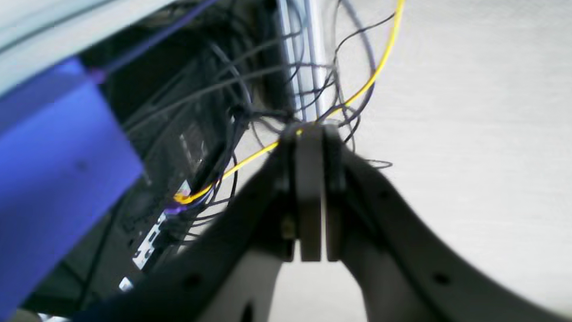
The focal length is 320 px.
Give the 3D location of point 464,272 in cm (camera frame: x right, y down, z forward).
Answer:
(3.4, 2.1, 5.7)

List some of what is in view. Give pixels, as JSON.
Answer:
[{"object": "blue panel", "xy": [18, 189]}, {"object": "yellow cable", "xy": [390, 39]}]

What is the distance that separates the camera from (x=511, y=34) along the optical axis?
246 mm

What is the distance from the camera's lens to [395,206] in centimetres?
7.7

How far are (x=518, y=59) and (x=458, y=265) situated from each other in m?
0.28

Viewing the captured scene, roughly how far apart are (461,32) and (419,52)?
35 mm

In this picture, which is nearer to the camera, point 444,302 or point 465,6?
point 444,302

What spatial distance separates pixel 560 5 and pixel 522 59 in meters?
0.04

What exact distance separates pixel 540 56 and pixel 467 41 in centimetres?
6.4

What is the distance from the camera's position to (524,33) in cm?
24.3

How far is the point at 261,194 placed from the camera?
87mm

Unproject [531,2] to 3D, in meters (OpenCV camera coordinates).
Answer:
(0.190, -0.123, 0.231)

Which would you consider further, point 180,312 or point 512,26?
point 512,26

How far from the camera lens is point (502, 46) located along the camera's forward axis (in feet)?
0.83

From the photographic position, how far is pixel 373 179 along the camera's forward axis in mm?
89

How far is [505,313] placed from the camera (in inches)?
1.89

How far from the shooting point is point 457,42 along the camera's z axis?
0.846ft
